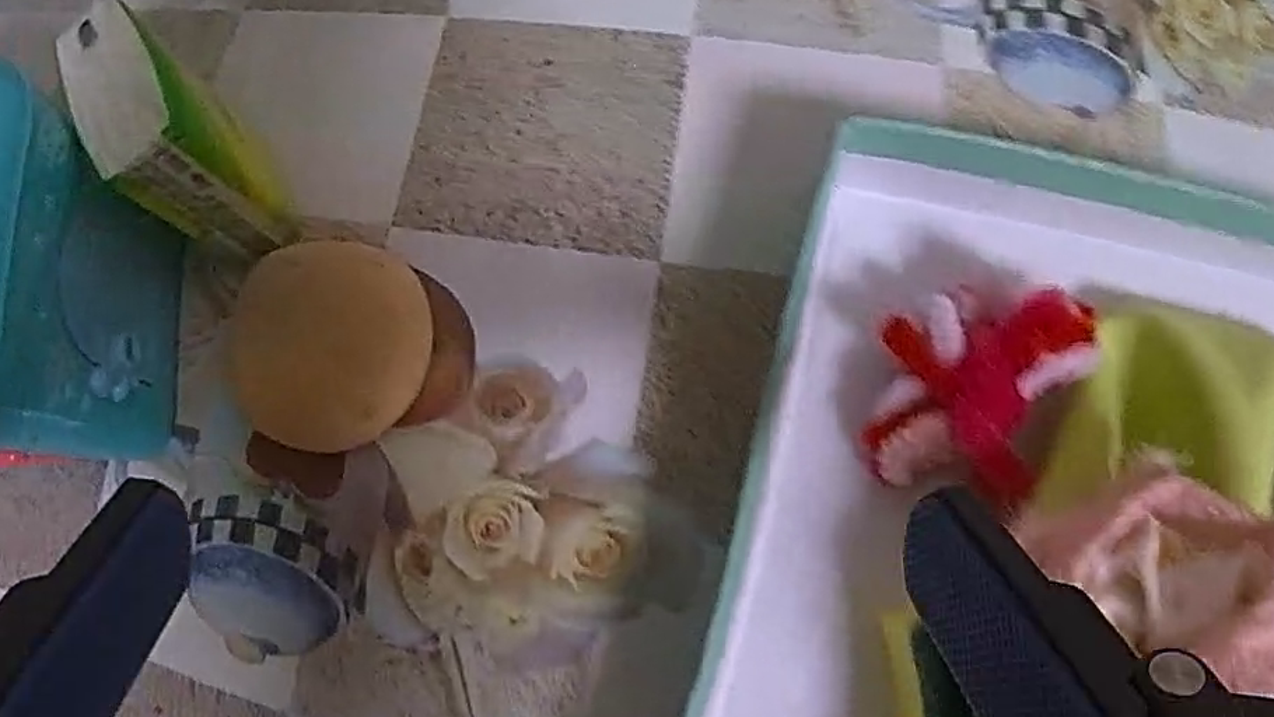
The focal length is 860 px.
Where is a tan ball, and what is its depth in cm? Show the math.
Pixel: (332, 336)
Opposite edges: (302, 450), (354, 243)
Span in pixels = √((354 − 302)² + (450 − 243)²) = 213 px
Real span ≈ 5.0 cm
Depth = focal length × real span ÷ span in pixels = 860 × 5.0 ÷ 213 = 20.2 cm
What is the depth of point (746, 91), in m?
0.21
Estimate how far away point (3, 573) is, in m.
0.20
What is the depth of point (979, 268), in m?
0.18
